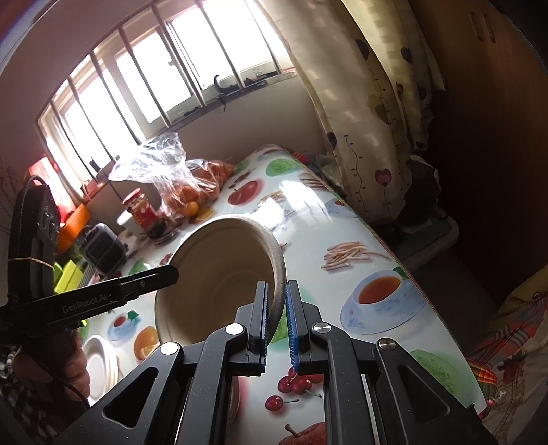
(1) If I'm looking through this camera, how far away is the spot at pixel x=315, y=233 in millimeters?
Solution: 296 mm
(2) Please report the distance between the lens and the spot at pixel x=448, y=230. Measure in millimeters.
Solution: 535 mm
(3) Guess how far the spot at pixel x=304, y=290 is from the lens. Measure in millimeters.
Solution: 241 mm
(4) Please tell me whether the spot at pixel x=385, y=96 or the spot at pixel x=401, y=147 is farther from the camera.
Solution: The spot at pixel x=401, y=147
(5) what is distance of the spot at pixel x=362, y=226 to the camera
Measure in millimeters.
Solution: 275 mm
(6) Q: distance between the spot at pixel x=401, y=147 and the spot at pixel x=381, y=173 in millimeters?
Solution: 115 mm
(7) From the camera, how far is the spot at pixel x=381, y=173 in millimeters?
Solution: 433 mm
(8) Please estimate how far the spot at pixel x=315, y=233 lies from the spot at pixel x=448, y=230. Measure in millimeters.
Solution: 588 mm
